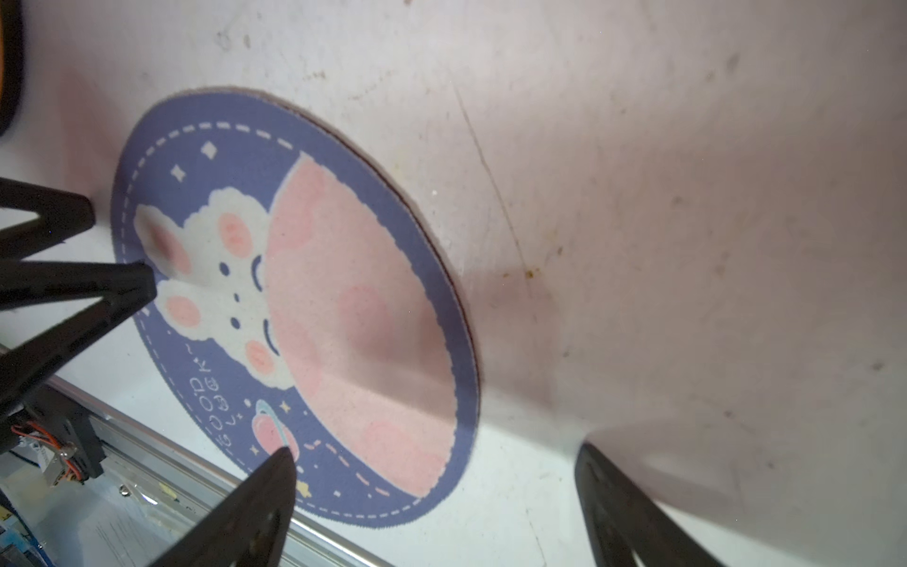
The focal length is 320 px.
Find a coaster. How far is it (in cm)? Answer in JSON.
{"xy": [303, 329], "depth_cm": 12.2}
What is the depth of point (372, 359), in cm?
11.5
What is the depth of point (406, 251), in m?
0.10
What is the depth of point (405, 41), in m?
0.08
